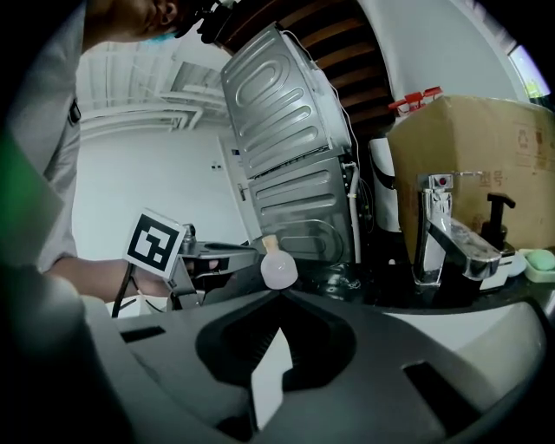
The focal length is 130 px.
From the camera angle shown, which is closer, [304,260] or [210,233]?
[304,260]

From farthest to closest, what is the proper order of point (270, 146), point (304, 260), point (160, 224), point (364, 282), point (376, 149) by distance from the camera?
point (376, 149) > point (270, 146) > point (304, 260) > point (364, 282) > point (160, 224)

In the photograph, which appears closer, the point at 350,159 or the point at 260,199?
the point at 350,159

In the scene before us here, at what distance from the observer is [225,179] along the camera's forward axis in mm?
2138

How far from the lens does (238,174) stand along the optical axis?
2.362 meters

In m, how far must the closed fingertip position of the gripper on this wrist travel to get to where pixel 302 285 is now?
0.168

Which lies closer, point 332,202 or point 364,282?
point 364,282

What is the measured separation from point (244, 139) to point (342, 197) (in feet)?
1.873

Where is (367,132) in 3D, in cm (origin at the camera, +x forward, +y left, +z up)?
(142.2, -122.4, 131.6)

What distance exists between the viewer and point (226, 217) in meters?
2.143

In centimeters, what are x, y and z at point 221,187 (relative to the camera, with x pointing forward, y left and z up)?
(208.8, 99.8, 64.6)

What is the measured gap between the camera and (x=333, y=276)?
248 millimetres

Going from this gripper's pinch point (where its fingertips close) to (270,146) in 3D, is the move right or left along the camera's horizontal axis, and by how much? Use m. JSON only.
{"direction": "left", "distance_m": 0.035}

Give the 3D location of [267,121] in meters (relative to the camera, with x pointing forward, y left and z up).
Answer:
(0.507, 0.058, 0.473)

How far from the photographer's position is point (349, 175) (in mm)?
468

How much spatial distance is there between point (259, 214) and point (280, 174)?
26.8 cm

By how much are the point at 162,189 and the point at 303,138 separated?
195.5cm

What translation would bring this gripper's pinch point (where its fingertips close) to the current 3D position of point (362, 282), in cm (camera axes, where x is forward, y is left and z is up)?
(9.9, -15.5, -5.0)

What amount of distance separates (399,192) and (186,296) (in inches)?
30.60

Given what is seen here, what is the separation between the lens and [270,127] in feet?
1.668

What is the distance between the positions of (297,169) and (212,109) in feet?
7.416

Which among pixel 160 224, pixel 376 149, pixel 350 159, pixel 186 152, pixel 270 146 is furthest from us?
pixel 186 152

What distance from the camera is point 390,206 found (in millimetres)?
824

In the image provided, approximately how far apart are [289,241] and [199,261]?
1.831 ft

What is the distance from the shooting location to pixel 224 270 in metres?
0.180

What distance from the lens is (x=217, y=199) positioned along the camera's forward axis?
202.5 cm

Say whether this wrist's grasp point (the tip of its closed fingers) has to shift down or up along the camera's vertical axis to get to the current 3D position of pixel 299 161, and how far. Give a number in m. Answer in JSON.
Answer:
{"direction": "up", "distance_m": 0.314}
